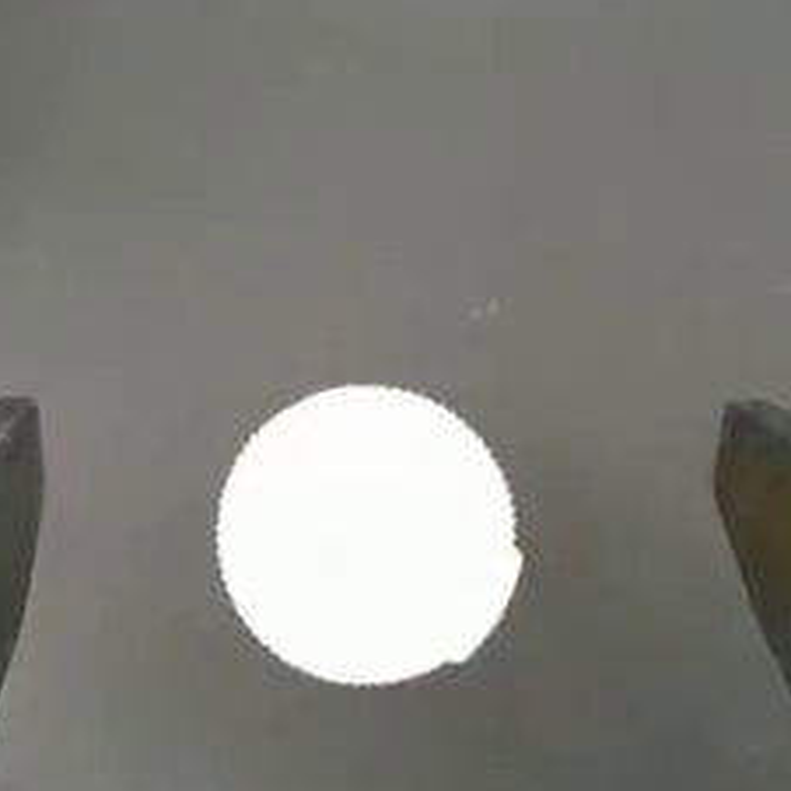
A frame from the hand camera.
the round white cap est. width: 28 mm
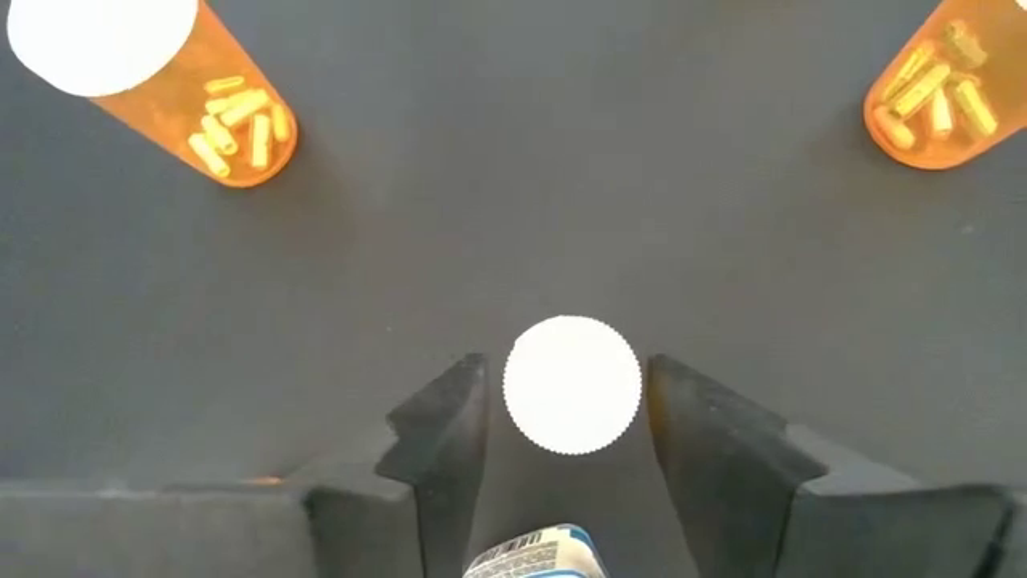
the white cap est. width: 27 mm
